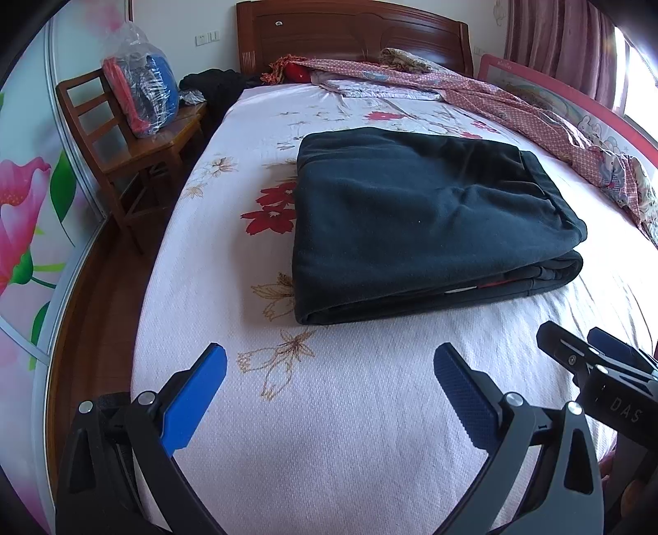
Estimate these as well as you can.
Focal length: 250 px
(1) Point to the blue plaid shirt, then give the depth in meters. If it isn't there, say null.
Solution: null
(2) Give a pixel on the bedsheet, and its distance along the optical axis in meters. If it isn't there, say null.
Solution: (350, 433), 0.125 m
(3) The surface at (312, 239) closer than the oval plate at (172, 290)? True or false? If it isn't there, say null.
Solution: null
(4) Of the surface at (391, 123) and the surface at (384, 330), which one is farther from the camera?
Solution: surface at (391, 123)
